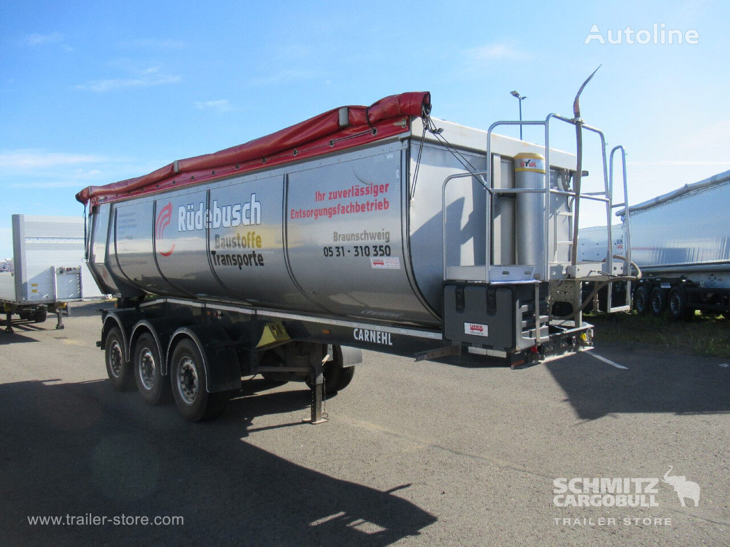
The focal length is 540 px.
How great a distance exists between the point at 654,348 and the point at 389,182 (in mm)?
8988

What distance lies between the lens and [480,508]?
4156 mm

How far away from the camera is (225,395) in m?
6.41

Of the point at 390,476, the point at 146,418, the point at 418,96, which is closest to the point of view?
the point at 418,96

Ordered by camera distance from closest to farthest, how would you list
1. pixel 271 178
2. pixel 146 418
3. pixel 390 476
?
pixel 390 476
pixel 271 178
pixel 146 418

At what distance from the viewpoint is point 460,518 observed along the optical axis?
403cm

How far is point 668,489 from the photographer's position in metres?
4.43

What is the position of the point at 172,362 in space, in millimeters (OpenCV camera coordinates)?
(-2465, 1143, 6930)

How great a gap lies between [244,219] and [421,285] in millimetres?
2559

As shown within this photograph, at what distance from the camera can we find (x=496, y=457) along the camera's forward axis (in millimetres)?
5133

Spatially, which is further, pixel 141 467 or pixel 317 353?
pixel 317 353

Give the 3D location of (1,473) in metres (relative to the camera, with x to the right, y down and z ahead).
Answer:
(-3.39, 1.87, 5.05)

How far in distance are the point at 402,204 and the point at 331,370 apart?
3.93 metres

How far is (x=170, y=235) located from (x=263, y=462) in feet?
11.8

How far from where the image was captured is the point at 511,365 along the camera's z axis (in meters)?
4.04

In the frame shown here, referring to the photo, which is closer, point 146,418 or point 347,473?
point 347,473

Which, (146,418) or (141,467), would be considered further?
(146,418)

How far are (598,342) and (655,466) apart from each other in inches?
287

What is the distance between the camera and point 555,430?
5.89 m

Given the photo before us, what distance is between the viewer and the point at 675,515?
400 centimetres

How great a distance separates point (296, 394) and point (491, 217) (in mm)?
4514

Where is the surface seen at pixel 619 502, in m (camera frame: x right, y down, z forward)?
(2.00, 1.80, 4.25)

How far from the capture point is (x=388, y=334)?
15.7ft
